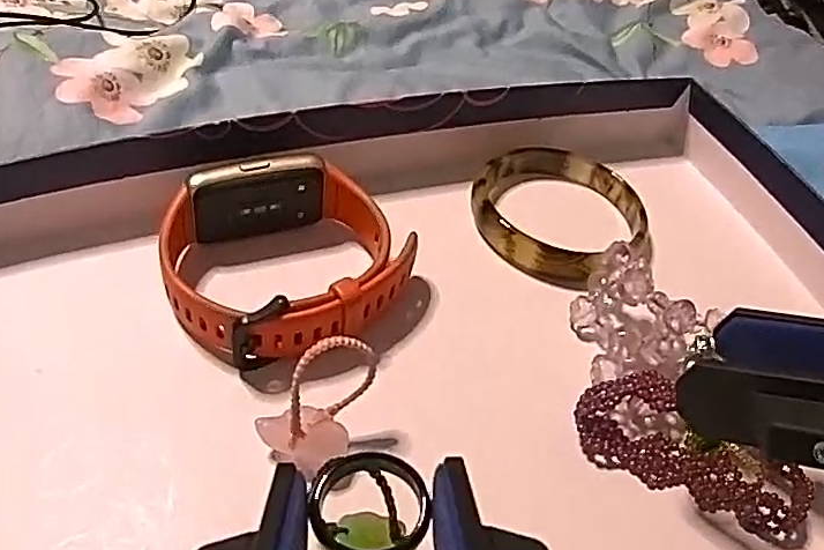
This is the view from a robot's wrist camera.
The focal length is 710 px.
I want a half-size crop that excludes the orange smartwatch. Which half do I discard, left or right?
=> left
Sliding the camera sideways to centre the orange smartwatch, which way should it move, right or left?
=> left
